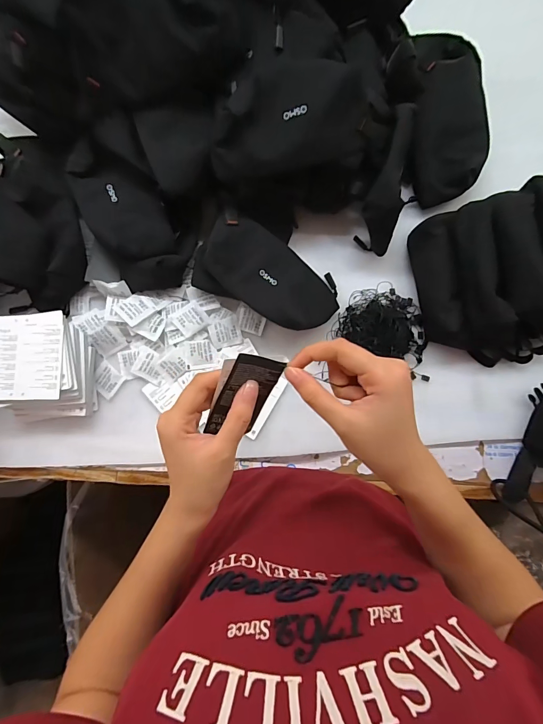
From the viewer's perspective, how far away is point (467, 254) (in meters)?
0.425

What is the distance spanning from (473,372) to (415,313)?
0.359 feet

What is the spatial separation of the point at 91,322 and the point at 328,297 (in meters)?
0.323

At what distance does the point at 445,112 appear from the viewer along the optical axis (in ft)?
1.524

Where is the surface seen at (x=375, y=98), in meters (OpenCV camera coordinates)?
(0.122, -0.308, 0.410)

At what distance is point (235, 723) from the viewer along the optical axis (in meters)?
0.178

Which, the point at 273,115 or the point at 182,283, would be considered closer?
the point at 273,115

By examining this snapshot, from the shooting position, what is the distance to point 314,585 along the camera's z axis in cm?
24.9

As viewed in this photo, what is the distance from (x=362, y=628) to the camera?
0.215m

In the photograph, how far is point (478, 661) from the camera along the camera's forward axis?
0.648ft

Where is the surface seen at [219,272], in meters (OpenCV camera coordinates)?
(-0.064, -0.109, 0.428)

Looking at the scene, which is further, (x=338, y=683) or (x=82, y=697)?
(x=82, y=697)

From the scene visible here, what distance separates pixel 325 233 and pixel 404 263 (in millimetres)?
119

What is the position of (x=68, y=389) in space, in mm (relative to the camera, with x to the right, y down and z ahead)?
(-243, 34, 422)

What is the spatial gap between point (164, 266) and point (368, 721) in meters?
0.446

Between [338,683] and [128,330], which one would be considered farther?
[128,330]

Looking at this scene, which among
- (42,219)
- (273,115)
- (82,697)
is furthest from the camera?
(42,219)

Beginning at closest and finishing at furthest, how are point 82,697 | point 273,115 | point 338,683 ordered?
point 338,683
point 82,697
point 273,115

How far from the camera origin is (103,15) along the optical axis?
36.0 centimetres

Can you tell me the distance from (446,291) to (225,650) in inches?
16.64

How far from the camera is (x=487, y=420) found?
1.538 ft

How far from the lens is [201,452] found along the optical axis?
264 millimetres

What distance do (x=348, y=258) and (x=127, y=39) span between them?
1.156ft
